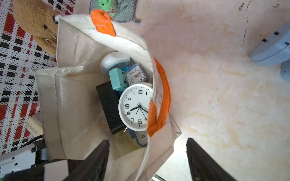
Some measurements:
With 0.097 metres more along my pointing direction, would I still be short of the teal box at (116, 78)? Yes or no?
yes
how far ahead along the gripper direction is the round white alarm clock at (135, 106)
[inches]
5.5 inches
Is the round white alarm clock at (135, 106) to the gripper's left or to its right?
left
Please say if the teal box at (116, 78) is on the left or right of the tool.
left
